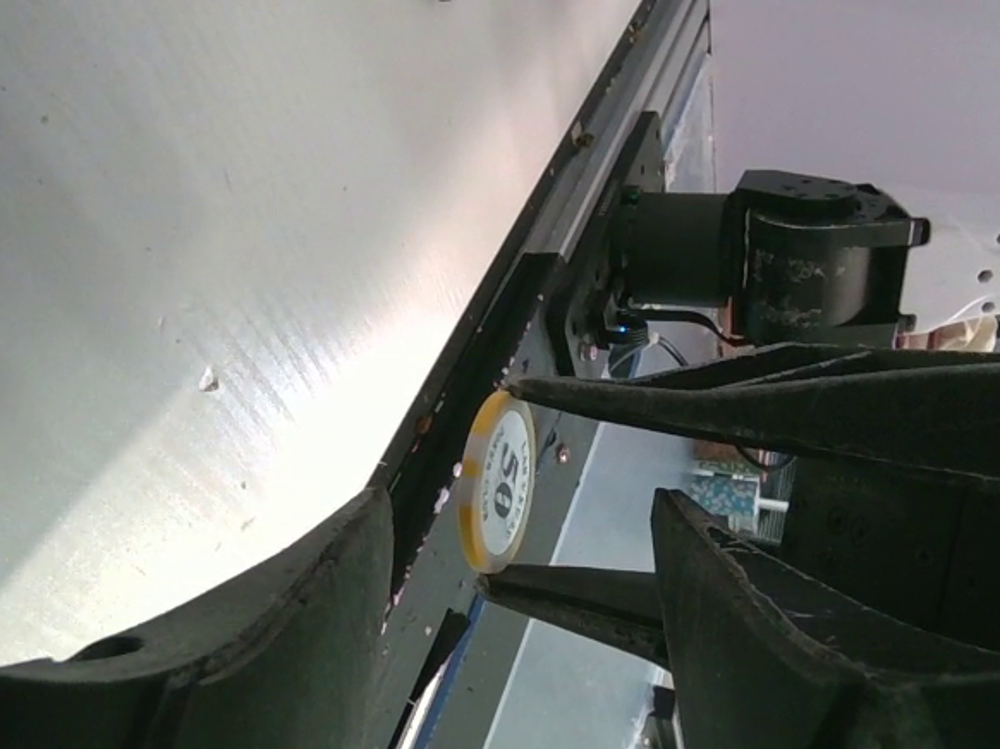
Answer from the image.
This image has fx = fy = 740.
tool tip to the yellow-rimmed disc at (500, 483), distance please
Answer in centimetres. A rough figure will do. Tell me briefly.

My estimate: 1 cm.

